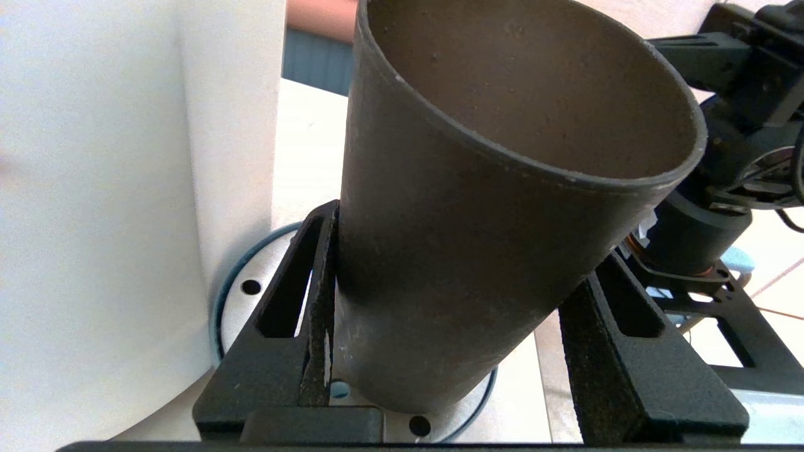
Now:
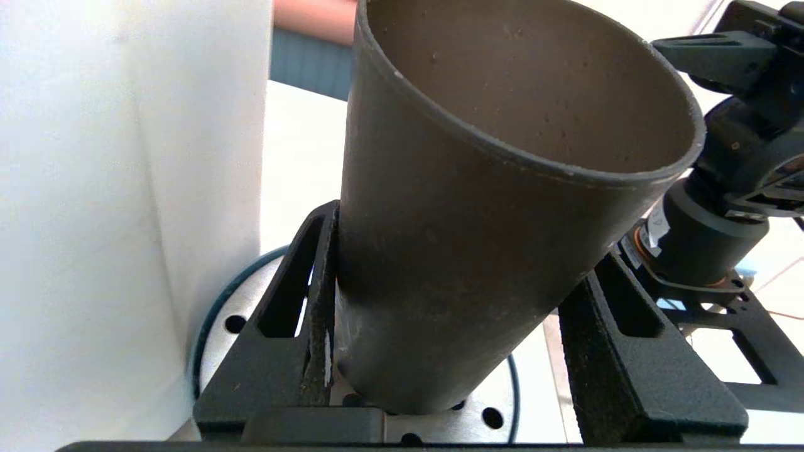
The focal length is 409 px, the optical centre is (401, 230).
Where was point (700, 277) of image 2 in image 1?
[686, 266]
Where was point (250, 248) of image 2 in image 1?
[264, 226]
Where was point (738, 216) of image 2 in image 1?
[721, 208]
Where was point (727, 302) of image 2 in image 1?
[713, 292]
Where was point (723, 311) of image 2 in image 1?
[709, 300]
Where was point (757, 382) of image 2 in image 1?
[738, 365]
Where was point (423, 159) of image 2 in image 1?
on the gripper
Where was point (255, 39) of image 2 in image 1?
[271, 42]
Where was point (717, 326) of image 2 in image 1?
[703, 314]
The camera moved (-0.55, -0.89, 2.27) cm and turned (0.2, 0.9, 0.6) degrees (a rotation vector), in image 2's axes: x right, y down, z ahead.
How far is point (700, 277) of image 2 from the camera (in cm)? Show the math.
Same point in image 1: (686, 266)
Lens distortion: small
With the camera's turn undone = (686, 266) rotated by (-0.2, -0.9, -0.6) degrees = (677, 264)
Shift in x = 677 − 700 = -23 px
Pixels from centre = 677 − 401 = 276 px
Depth = (focal length × move right − pixels from centre × move ahead) ÷ shift = (409 × (-0.55) − 276 × 2.27) ÷ (-23) = (-224.95 − 626.52) ÷ (-23) = -851.47 ÷ (-23) = 37.0 cm
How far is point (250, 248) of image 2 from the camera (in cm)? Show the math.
Same point in image 1: (264, 226)
Lens distortion: small
With the camera's turn undone = (264, 226) rotated by (-0.2, -0.9, -0.6) degrees = (257, 229)
Shift in y = 229 − 248 = -19 px
Pixels from centre = 229 − 230 = -1 px
Depth = (focal length × move down − pixels from centre × move ahead) ÷ shift = (409 × (-0.89) − (-1) × 2.27) ÷ (-19) = (-364.01 − (-2.27)) ÷ (-19) = -361.74 ÷ (-19) = 19.0 cm
